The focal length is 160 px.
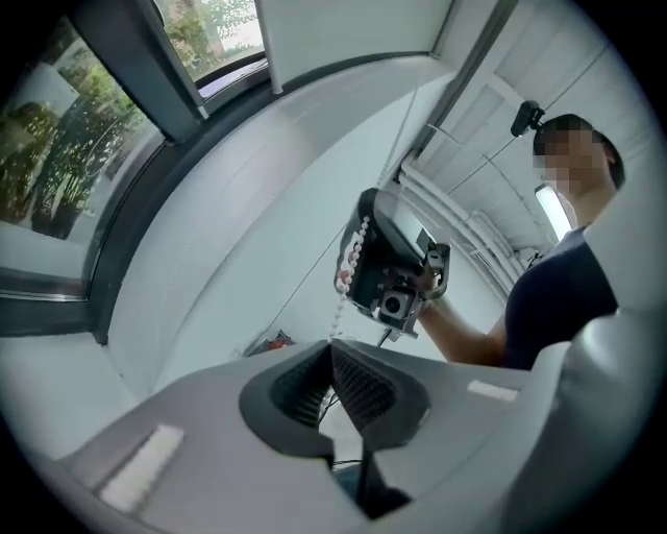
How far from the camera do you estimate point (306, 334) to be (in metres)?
1.503

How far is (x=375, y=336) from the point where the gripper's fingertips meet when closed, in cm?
179.3

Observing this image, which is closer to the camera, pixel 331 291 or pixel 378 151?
pixel 378 151

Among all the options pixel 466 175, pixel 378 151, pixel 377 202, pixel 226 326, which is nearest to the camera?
pixel 377 202

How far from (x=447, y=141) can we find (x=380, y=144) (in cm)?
153.7

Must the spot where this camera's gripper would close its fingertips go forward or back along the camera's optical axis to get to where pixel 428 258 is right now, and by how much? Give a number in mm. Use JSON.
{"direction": "forward", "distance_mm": 57}

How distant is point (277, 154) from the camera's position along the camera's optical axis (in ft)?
0.799

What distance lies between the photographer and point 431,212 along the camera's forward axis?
182.0 centimetres

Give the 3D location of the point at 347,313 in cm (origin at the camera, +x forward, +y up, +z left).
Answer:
(165.4, -52.6, -19.2)

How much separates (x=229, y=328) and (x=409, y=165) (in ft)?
6.640

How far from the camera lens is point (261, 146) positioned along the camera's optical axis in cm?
24.7

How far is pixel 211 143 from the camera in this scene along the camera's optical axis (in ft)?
0.777

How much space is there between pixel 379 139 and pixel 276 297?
2.533ft

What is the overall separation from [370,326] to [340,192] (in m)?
1.566

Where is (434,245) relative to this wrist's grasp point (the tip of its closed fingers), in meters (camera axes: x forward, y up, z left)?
(0.053, 0.076, -0.113)

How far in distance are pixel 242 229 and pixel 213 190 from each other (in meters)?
0.115

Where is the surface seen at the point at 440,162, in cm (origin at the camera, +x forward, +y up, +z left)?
(141.9, 120.1, -128.9)

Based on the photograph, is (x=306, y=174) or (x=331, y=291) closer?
(x=306, y=174)

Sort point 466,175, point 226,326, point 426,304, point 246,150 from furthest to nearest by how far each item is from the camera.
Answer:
point 466,175
point 226,326
point 246,150
point 426,304

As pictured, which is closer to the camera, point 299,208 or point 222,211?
point 222,211

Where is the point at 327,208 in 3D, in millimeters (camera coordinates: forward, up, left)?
(474, 178, 6)

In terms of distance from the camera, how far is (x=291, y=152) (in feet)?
0.801

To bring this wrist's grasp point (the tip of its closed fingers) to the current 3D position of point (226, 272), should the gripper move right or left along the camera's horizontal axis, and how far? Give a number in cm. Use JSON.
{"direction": "left", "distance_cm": 18.4}

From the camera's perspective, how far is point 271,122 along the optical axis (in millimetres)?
258

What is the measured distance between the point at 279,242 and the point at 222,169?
195 mm

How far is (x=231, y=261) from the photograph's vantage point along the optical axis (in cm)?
23.5

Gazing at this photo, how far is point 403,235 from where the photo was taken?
11.6 centimetres
